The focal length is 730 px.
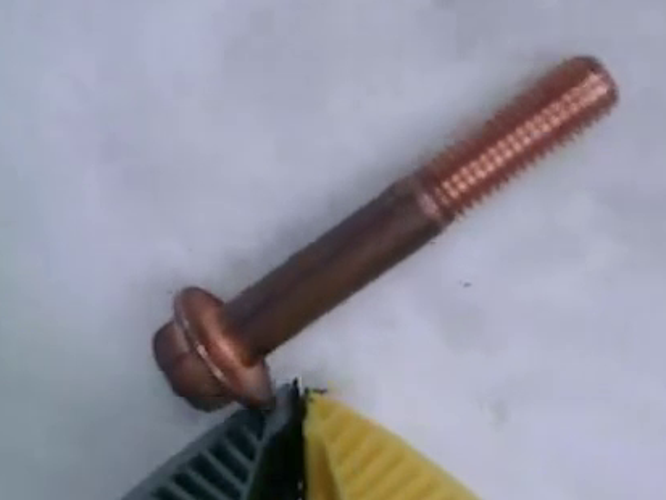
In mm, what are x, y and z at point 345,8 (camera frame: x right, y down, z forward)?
(2, -34, 107)

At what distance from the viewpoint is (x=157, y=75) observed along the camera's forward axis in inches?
4.36

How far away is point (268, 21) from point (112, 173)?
3.3 cm

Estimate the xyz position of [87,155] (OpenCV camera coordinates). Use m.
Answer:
(-0.038, -0.014, 0.115)

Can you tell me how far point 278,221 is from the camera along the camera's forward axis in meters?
0.116

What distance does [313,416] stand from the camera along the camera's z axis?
11.5 centimetres

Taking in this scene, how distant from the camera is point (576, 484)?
0.413ft

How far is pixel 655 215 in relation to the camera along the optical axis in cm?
11.2

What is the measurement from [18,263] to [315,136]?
0.053m

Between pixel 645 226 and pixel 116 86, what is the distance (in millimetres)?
83

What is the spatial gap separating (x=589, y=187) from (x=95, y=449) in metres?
0.094

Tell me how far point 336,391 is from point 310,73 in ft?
0.171

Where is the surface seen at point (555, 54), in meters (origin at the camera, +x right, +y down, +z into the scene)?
(0.032, -0.028, 0.107)

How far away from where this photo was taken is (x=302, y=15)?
0.107 metres

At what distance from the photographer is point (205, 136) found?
0.113 meters

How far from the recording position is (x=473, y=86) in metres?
0.108

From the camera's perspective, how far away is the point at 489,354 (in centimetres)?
12.0

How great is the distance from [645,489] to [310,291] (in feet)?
0.231
